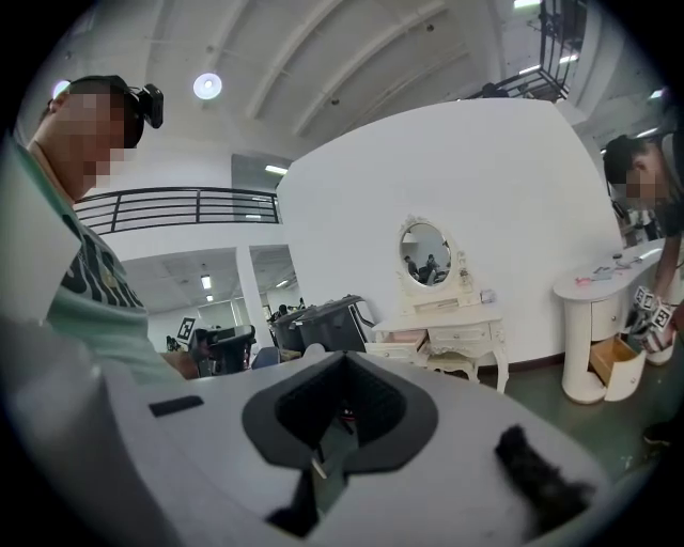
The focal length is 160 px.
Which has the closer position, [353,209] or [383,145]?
[383,145]

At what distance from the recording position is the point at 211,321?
5.179m

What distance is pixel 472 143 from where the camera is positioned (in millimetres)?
862

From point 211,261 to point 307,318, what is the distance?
3.064 m

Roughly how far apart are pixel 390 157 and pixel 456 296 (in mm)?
1427

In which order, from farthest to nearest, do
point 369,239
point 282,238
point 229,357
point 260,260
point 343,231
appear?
1. point 260,260
2. point 282,238
3. point 343,231
4. point 369,239
5. point 229,357

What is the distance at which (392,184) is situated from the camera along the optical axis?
1.425 meters

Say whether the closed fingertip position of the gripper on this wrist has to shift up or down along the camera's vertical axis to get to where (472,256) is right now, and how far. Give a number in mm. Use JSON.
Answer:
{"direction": "up", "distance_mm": 172}

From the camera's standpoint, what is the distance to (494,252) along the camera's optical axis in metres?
0.922

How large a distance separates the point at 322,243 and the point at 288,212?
1274mm

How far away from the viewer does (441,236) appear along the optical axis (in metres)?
1.209

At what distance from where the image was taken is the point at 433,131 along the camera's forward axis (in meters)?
1.048

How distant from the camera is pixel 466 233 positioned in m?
1.051

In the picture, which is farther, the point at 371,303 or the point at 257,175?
the point at 257,175

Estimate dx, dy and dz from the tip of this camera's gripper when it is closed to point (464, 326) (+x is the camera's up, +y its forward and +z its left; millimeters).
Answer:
(-272, 709, -728)

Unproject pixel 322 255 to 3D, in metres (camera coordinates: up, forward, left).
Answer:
(0.249, 2.386, 0.334)

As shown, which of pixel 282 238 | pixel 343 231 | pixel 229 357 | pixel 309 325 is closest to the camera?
pixel 229 357

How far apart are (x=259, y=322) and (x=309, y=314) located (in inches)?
57.38

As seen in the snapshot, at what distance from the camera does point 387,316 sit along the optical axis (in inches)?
68.19

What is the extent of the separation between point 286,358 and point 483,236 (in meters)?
2.120

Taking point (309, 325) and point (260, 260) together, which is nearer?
point (309, 325)

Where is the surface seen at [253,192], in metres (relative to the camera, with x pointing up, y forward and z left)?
(1.787, 3.124, 2.032)

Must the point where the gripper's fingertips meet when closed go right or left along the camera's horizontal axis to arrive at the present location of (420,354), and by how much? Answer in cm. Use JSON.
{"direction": "right", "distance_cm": 49.6}

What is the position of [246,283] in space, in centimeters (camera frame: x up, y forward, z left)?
(-18.7, 245.6, 164.3)

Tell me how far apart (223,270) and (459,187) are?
4.686m

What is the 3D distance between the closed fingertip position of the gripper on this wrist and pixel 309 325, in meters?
1.356

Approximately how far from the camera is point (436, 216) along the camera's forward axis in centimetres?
119.5
